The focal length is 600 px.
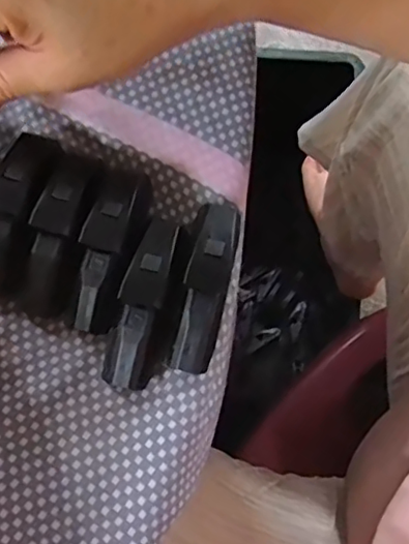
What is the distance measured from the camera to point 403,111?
1.251ft

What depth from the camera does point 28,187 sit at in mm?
249

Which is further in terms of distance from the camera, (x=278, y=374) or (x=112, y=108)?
(x=278, y=374)

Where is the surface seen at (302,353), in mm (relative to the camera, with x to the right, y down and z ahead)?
(172, 143, 1045)

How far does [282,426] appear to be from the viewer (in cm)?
59.5

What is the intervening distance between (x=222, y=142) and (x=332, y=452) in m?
0.404

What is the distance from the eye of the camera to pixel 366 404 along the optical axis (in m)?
0.605

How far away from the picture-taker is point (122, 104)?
282mm

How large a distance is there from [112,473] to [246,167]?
14.8 cm

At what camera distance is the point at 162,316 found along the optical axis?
245 millimetres

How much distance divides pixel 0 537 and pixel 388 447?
10.54 inches

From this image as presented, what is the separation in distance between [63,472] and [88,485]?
12 millimetres

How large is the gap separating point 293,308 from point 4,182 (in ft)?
2.741

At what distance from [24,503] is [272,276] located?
84.0 cm

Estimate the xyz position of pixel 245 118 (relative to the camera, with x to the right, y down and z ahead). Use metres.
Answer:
(0.019, -0.071, 0.282)

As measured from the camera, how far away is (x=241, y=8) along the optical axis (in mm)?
234

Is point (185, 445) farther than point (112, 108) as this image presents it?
No

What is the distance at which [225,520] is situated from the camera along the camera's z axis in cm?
32.6

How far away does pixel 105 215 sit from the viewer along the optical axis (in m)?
0.247

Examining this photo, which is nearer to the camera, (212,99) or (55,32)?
(55,32)

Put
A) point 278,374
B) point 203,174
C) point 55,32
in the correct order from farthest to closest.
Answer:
point 278,374
point 203,174
point 55,32

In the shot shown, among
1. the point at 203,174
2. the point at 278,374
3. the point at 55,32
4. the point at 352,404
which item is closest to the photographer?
the point at 55,32

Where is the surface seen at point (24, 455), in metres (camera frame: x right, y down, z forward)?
(-0.074, 0.076, 0.245)
